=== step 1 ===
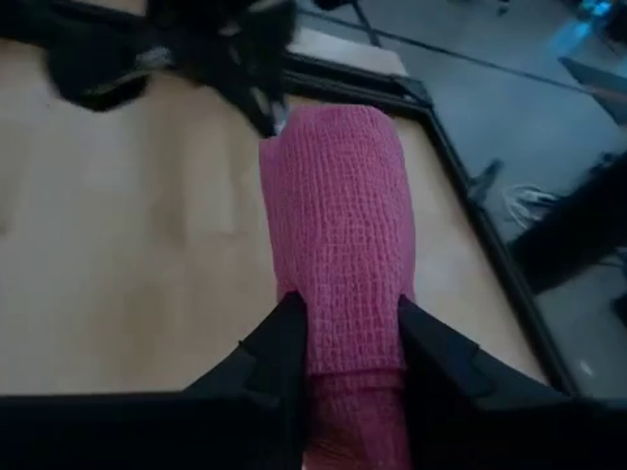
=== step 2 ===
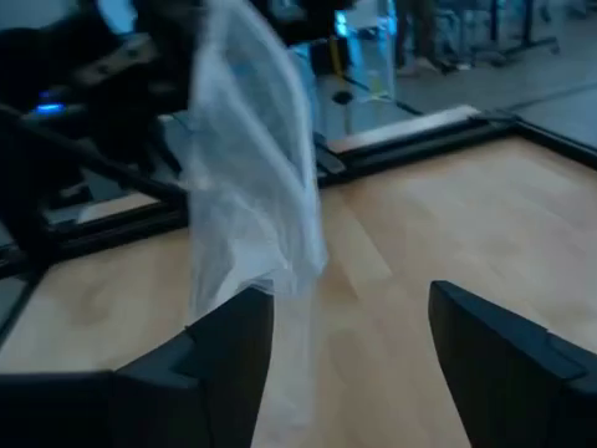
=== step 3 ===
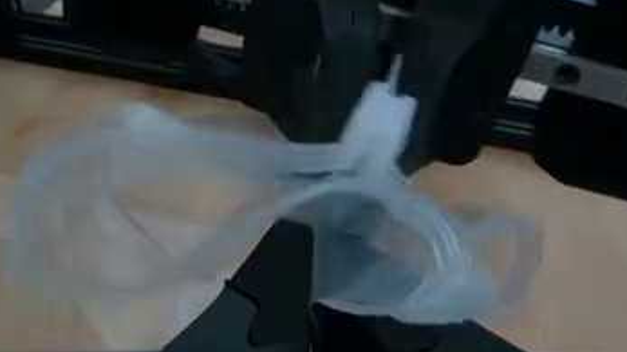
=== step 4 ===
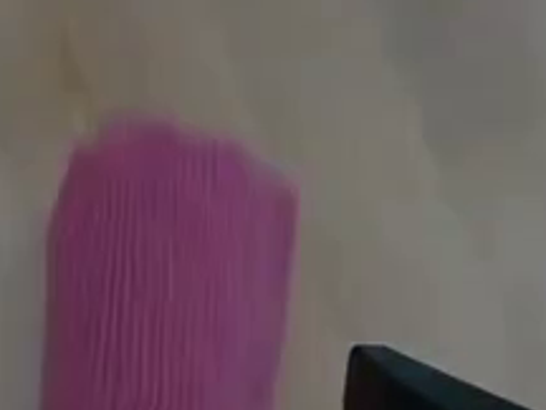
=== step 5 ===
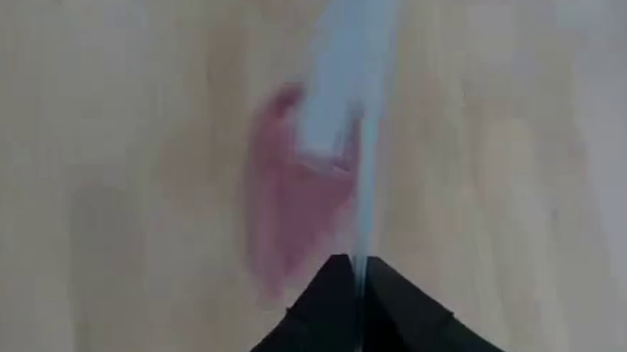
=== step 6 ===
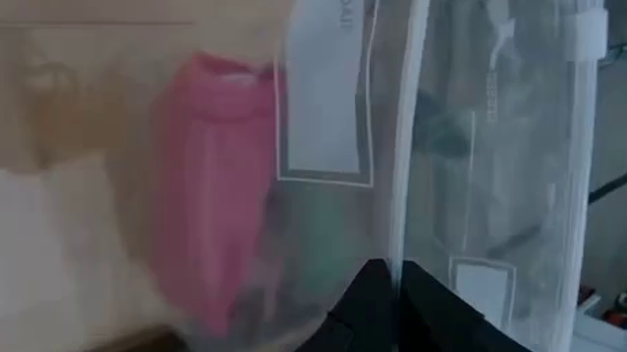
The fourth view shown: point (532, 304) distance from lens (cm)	23
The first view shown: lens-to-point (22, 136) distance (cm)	36
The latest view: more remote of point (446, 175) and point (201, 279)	point (201, 279)
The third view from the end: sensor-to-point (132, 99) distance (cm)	23
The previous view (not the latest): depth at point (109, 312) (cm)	26
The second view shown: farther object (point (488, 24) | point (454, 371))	point (488, 24)
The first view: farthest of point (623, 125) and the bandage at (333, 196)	point (623, 125)
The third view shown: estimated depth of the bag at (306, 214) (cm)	10
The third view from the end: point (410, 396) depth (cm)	9
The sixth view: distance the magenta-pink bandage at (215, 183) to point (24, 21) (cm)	10
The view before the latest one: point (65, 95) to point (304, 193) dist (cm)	16
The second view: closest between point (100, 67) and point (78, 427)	point (78, 427)
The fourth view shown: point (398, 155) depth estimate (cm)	24
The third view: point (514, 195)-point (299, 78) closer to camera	point (299, 78)
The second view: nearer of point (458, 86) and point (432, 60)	point (458, 86)
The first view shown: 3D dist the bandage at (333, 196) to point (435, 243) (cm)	40
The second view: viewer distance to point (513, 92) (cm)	313
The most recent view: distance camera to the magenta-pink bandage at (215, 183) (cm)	22
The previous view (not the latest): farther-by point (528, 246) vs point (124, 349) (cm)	5
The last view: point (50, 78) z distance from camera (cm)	19
